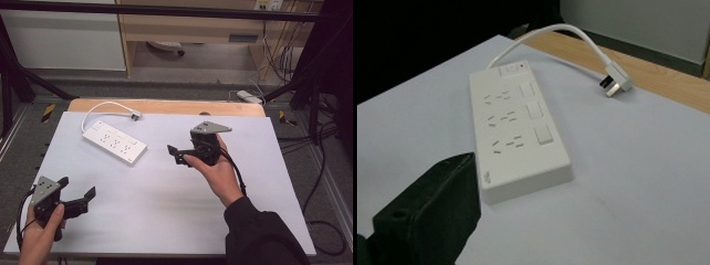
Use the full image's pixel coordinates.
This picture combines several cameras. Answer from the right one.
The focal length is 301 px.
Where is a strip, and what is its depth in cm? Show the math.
Position in the image: (517, 129)
Opposite edges: (476, 140), (552, 120)
Size in pixels = √((552 - 476)² + (140 - 120)²) = 79 px
Real size ≈ 8.3 cm
Distance from the camera = focal length · real size / size in pixels = 301 · 8.3 / 79 = 31.6 cm
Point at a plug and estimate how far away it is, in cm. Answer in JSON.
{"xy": [615, 83], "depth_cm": 38.6}
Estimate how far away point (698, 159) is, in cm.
30.0
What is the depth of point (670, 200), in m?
0.269
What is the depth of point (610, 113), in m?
0.363
